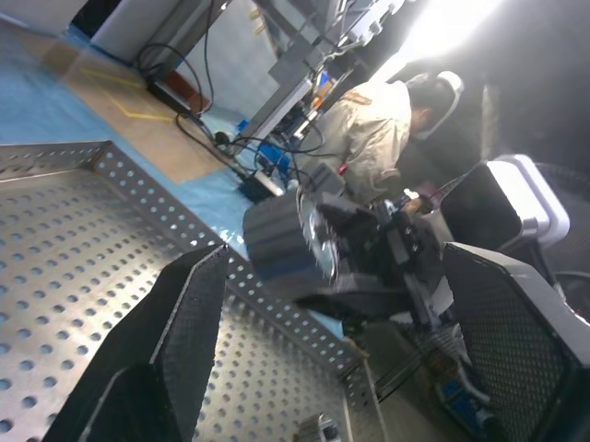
Prompt: What's the distance from my viewpoint to the seated person seen at (378, 130) in millimeters? Reply in plain English.
Response: It's roughly 1169 mm from the lens.

Prompt: In the actual world, point (70, 133) is how far from the seated person seen at (378, 130) in millimeters? Reply in plain English.
Response: Close to 946 mm.

Prompt: Estimate the distance between the camera and point (209, 405). Give it in millimeters. Reply in plain English.
Response: 257 mm from the camera.

Prompt: Order point (280, 315) and point (65, 282) by distance to the camera: which is closest? Reply in plain English.
Response: point (65, 282)

Prompt: Point (378, 192) — depth in millimeters? Reply in plain English.
Response: It's about 1138 mm away.

